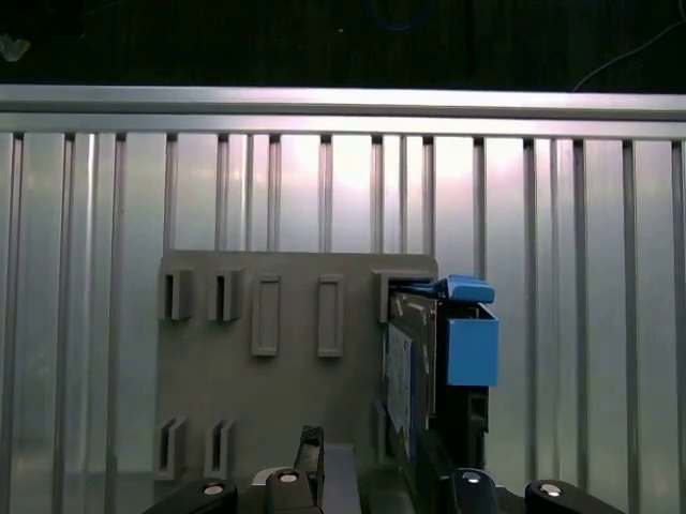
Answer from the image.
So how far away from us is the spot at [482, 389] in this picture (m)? 0.170
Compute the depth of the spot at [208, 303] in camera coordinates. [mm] 312
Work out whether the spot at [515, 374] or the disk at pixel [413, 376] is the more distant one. spot at [515, 374]
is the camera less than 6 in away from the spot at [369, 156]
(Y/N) N
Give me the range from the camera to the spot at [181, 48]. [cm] 113.0
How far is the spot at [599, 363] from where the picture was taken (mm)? 324
